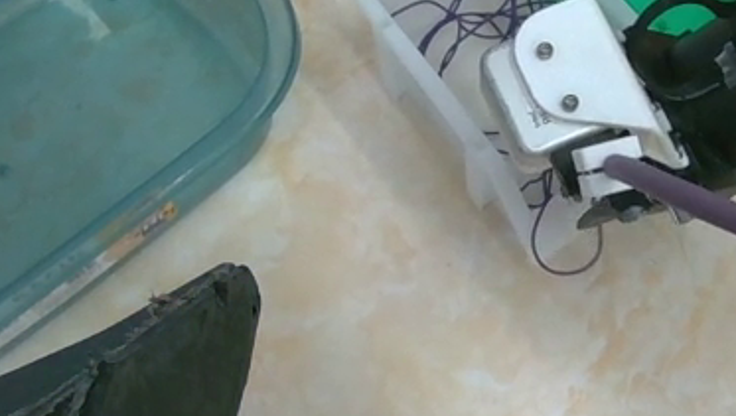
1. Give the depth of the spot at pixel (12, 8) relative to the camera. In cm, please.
58.9 centimetres.
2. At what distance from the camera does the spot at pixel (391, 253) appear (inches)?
Estimated at 19.6 inches.
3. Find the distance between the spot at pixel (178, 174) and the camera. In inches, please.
Somewhere near 17.3 inches.
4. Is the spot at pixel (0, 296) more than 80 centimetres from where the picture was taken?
No.
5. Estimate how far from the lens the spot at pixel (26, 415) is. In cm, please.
Close to 8.9 centimetres.
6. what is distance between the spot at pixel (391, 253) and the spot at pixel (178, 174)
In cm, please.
They're about 12.9 centimetres apart.
